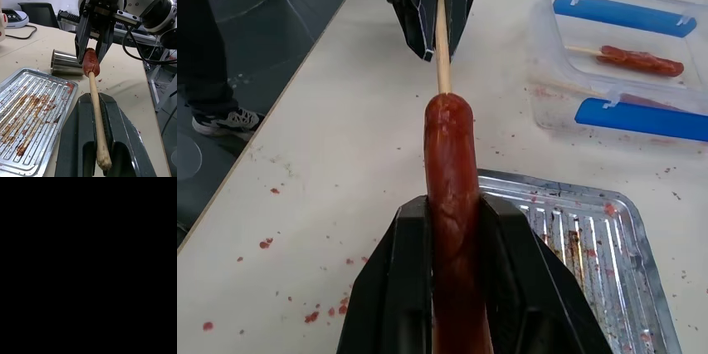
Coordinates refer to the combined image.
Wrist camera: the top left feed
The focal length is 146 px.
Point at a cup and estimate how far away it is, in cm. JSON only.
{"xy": [65, 63], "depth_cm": 34.2}
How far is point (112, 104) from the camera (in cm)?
7.7
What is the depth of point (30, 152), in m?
0.185
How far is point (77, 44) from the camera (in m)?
0.167
